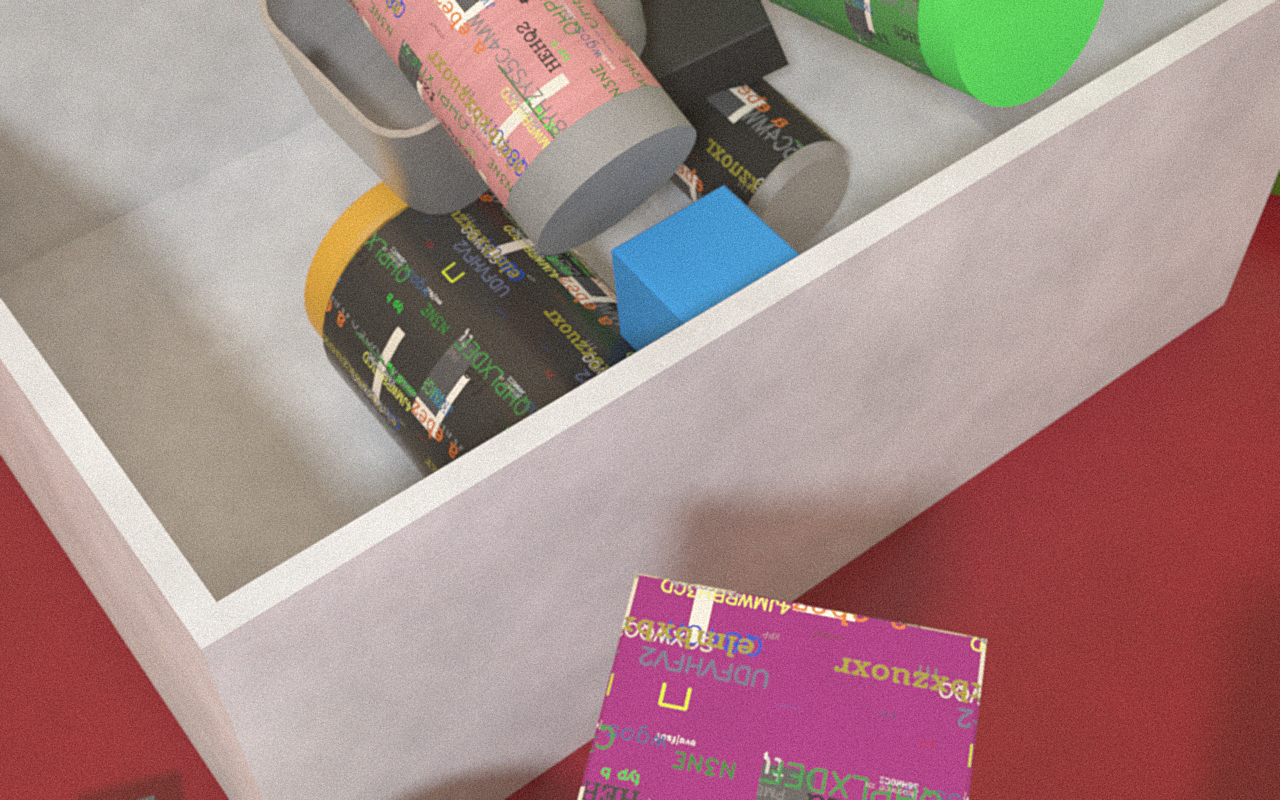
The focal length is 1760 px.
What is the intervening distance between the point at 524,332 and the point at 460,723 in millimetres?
123

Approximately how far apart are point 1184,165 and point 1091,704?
0.17 m

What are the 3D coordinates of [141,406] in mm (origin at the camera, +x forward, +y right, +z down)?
(635, -180, 2)

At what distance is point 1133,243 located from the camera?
571mm

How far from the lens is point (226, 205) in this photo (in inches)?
27.36

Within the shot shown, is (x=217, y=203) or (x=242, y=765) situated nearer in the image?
(x=242, y=765)

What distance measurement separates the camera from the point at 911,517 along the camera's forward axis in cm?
60.9

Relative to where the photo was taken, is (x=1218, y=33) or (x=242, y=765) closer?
(x=242, y=765)

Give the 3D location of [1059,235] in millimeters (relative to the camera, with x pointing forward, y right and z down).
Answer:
(530, 126, -50)

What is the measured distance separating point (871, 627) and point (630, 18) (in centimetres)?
27.4

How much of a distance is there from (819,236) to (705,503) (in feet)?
0.70

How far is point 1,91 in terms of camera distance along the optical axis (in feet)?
2.02

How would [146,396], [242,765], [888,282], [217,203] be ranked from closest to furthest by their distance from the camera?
[242,765]
[888,282]
[146,396]
[217,203]

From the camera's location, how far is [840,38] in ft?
2.47

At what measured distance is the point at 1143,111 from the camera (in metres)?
0.51

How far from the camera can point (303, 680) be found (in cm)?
42.3

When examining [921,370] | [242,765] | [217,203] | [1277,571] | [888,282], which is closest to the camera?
[242,765]

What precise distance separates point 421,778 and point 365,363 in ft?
0.47

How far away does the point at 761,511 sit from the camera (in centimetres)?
52.6

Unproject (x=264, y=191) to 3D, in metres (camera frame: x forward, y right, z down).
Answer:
(0.700, -0.149, -0.083)

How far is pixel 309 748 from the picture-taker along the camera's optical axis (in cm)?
44.7

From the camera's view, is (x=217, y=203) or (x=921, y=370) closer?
(x=921, y=370)

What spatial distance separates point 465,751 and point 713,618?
180 millimetres
